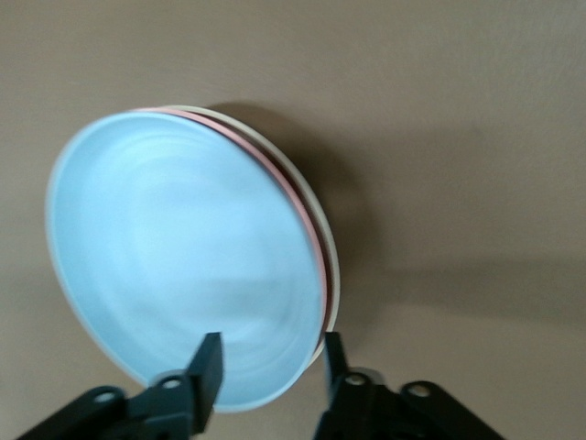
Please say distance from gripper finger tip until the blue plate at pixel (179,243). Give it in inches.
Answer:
4.5 inches
